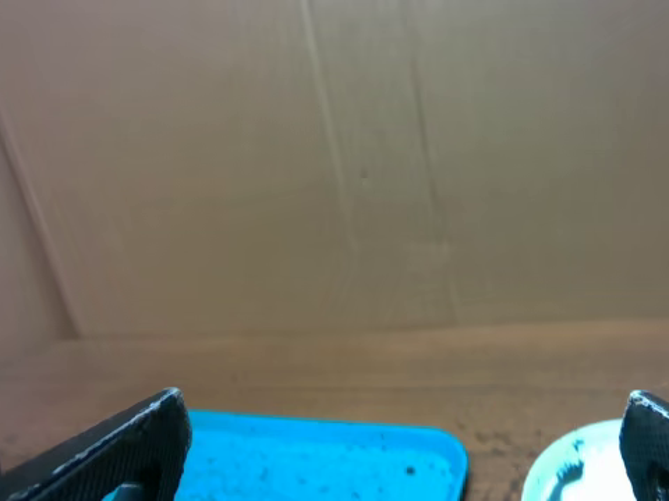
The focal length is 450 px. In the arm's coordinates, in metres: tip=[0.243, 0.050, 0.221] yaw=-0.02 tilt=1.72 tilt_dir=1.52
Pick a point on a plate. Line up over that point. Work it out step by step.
Plate: at (574, 466)
Spot straight below the gripper: below the picture
Error right in the picture ~ 0.093 m
Error up in the picture ~ 0.207 m
Picture right, in the arm's axes = (cos(yaw), sin(yaw)) = (cos(-0.02), sin(-0.02)) = (1.000, -0.020)
Picture up, in the arm's axes = (-sin(yaw), cos(yaw)) = (0.020, 1.000)
Move = error right * picture right + error up * picture up = 0.093 * (1.000, -0.020) + 0.207 * (0.020, 1.000) = (0.097, 0.205) m
New position = tip + move = (0.243, 0.050) + (0.097, 0.205) = (0.340, 0.255) m
Distance to move = sqrt(0.097**2 + 0.205**2) = 0.227 m
Already lined up (within 0.02 m)? 0.227 >= 0.02, so no
